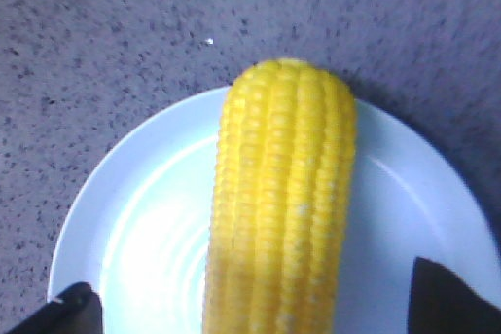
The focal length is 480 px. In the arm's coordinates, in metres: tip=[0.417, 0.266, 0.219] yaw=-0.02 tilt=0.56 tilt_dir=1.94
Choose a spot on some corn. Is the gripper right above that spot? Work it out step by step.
Corn: at (288, 121)
Where the gripper would land: (289, 300)
Error right in the image ≈ 0.004 m
Error up in the image ≈ 0.055 m
Image right, in the arm's axes = (cos(yaw), sin(yaw)) = (cos(-0.02), sin(-0.02)) = (1.000, -0.020)
Image up, in the arm's axes = (-sin(yaw), cos(yaw)) = (0.020, 1.000)
Move = error right × image right + error up × image up = 0.004 × (1.000, -0.020) + 0.055 × (0.020, 1.000) = (0.005, 0.055) m
New position = tip + move = (0.417, 0.266) + (0.005, 0.055) = (0.422, 0.321) m
Length of the move = √(0.005² + 0.055²) = 0.055 m
Lined up (within 0.02 m)? 0.055 ≥ 0.02, so no
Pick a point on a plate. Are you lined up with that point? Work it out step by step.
Plate: at (132, 240)
Where the gripper would land: (289, 300)
Error right in the image ≈ -0.078 m
Error up in the image ≈ 0.022 m
Image right, in the arm's axes = (cos(yaw), sin(yaw)) = (cos(-0.02), sin(-0.02)) = (1.000, -0.020)
Image up, in the arm's axes = (-sin(yaw), cos(yaw)) = (0.020, 1.000)
Move = error right × image right + error up × image up = -0.078 × (1.000, -0.020) + 0.022 × (0.020, 1.000) = (-0.078, 0.024) m
New position = tip + move = (0.417, 0.266) + (-0.078, 0.024) = (0.339, 0.290) m
Length of the move = √((-0.078)² + 0.024²) = 0.082 m
Lined up (within 0.02 m)? 0.082 ≥ 0.02, so no
